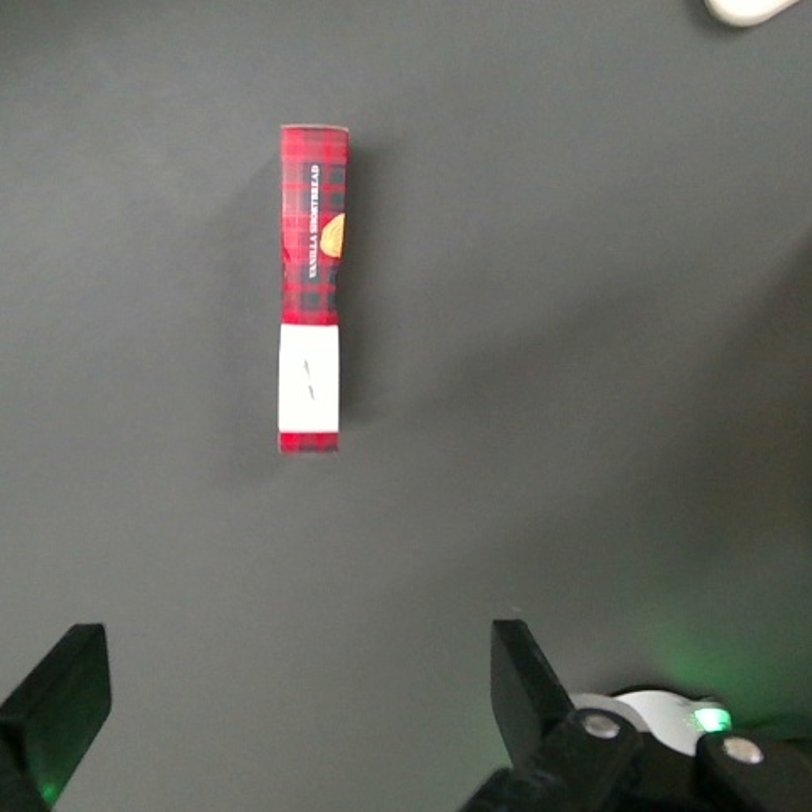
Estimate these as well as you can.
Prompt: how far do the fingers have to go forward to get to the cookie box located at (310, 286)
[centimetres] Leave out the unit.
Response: 27.1

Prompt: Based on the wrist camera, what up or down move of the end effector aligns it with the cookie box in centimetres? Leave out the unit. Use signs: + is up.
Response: 9.0

